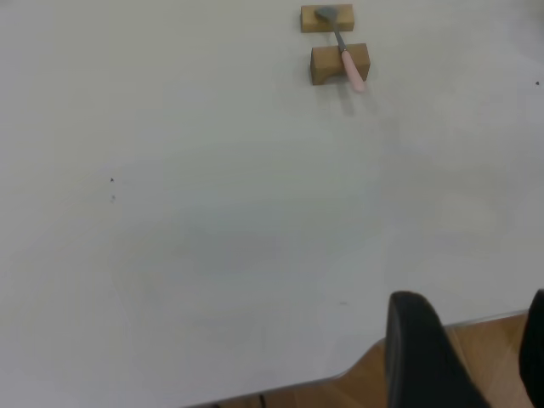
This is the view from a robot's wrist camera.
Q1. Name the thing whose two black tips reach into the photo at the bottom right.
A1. The robot's gripper

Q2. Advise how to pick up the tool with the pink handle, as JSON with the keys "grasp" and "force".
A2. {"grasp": "close the fingers across the handle", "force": "gentle"}

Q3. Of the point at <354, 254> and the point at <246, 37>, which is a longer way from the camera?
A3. point at <246, 37>

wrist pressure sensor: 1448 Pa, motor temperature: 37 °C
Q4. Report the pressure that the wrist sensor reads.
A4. The wrist sensor reads a pressure of 1448 Pa.

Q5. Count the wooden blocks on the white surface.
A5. Two

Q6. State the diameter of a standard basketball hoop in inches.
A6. 18 inches

